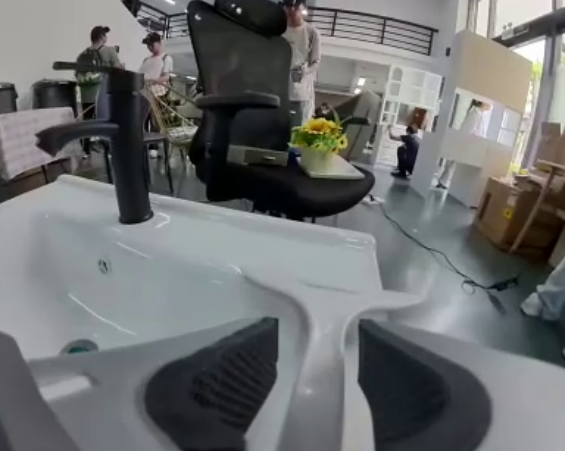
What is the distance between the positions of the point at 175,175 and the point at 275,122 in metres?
1.541

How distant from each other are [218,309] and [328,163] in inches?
24.15

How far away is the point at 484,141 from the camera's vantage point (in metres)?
1.735

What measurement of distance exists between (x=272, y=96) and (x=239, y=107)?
0.254 feet

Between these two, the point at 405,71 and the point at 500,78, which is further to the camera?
the point at 405,71

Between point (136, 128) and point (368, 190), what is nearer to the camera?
point (136, 128)

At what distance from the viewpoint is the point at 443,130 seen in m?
1.866

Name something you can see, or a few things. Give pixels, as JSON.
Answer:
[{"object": "squeegee", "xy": [320, 423]}]

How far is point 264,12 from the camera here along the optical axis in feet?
2.241

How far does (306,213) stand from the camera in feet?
1.707

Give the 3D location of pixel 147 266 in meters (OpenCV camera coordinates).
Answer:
(-0.140, 0.043, 0.217)

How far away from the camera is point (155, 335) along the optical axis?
0.160 m

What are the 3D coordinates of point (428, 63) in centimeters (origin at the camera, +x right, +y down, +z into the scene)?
(336.3, -384.9, 376.2)

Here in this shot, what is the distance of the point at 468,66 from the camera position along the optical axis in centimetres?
145.4

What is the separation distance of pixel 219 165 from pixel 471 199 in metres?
2.801

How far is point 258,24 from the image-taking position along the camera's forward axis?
706 millimetres

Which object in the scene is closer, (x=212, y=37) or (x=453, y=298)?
(x=212, y=37)

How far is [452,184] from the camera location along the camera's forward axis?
2.445 meters
